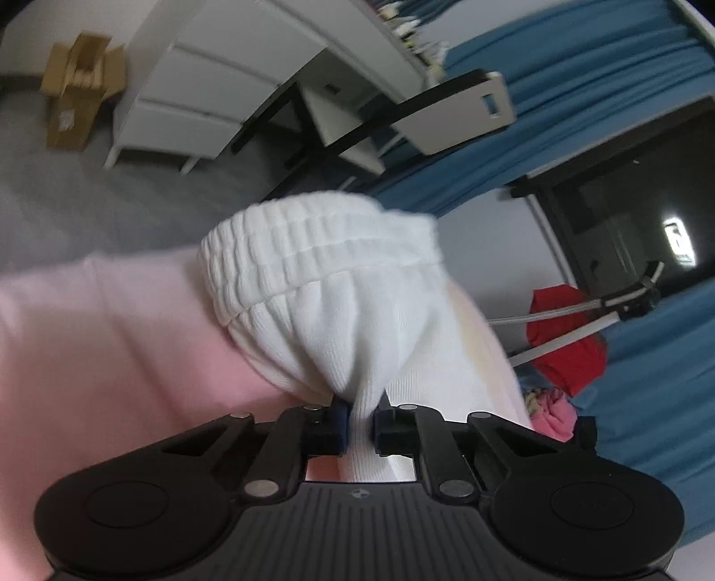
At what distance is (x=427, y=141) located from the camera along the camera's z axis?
3.235 ft

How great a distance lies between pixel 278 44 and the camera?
605 millimetres

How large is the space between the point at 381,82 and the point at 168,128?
67.2 cm

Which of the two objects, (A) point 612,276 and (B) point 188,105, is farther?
(A) point 612,276

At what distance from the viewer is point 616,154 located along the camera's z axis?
1.10 metres

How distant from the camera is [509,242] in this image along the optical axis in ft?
4.61

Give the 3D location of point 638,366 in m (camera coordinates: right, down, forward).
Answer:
(1.242, 0.258, 1.071)

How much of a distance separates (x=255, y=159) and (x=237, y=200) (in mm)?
299

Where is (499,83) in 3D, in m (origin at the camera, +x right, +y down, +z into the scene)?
(0.386, -0.620, 0.700)

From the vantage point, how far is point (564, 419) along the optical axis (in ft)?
3.65

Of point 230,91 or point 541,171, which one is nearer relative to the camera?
point 230,91

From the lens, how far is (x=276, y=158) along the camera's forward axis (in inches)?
55.75

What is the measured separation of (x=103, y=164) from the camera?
70.0cm

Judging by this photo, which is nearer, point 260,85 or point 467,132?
point 260,85

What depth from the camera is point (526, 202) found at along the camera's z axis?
1.34 meters

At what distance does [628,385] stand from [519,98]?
142.2cm

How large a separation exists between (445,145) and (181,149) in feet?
2.86
